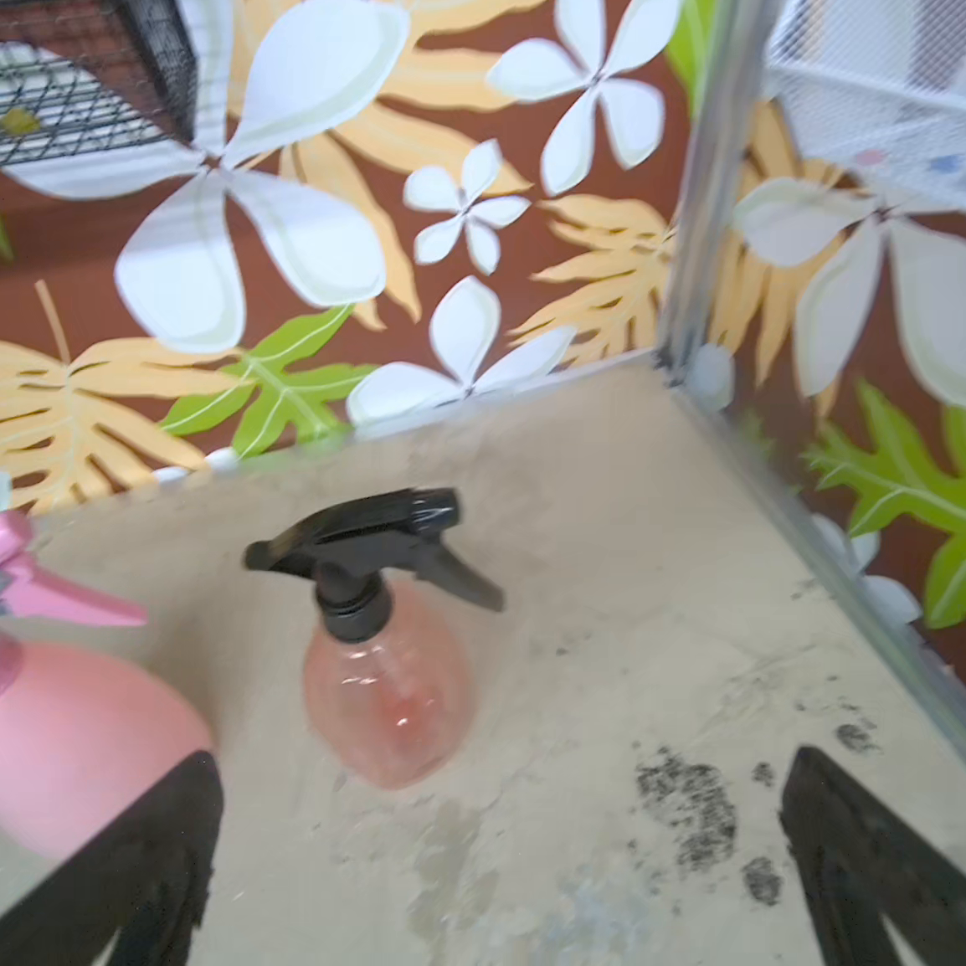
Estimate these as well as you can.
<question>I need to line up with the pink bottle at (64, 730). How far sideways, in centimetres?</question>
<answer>Left 18.8 cm.</answer>
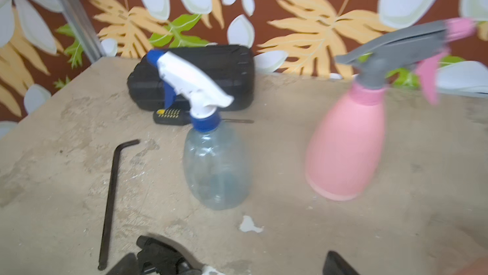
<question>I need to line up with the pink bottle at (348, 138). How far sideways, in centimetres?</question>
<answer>Right 12.4 cm.</answer>
